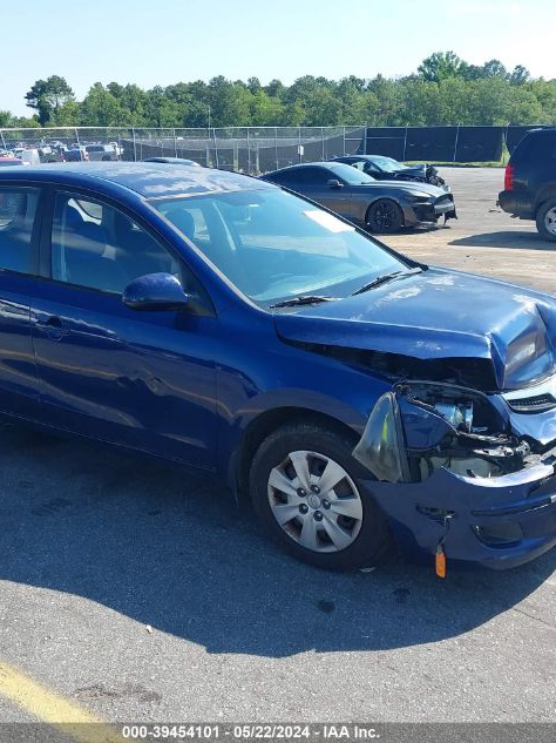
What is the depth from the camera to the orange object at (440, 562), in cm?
341.6
